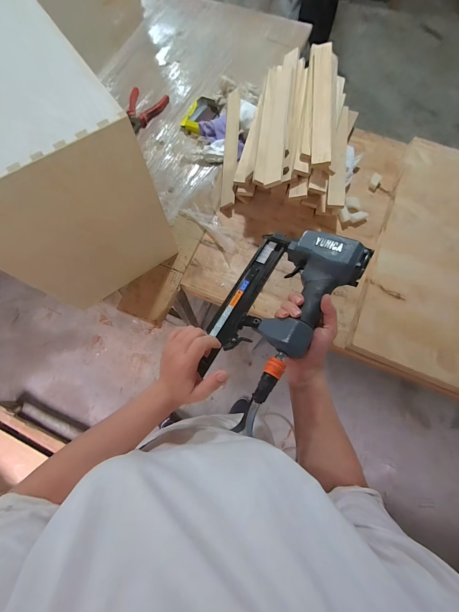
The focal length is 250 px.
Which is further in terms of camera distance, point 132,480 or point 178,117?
point 178,117

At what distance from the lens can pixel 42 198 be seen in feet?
1.131

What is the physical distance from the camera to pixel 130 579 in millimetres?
158

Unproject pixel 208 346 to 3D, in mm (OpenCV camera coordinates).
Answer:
(-26, 51, 308)

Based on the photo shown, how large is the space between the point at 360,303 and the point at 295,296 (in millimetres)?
310

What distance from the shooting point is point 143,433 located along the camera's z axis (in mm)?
324

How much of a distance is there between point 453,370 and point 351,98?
2.257 m

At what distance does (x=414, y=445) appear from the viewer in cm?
122.7

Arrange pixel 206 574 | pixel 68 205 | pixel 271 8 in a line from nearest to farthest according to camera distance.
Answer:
pixel 206 574, pixel 68 205, pixel 271 8

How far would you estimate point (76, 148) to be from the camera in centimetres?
32.1

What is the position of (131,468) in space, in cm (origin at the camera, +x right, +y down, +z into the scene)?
(-9.8, 16.4, 24.2)

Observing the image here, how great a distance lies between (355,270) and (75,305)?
1.790 feet

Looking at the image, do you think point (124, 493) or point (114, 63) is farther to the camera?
point (114, 63)

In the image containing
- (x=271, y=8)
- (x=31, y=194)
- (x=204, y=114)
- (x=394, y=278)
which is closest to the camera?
(x=31, y=194)

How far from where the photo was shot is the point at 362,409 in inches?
49.70

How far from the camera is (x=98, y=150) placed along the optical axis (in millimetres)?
336

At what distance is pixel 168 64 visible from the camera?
0.881 meters

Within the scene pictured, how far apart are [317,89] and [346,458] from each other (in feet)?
2.529

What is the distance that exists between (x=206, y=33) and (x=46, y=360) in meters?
1.577

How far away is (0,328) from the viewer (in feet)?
4.402

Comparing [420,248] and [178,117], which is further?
[178,117]

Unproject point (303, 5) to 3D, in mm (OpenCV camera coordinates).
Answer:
(407, -1651, 1439)

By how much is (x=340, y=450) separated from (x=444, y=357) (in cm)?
37.2
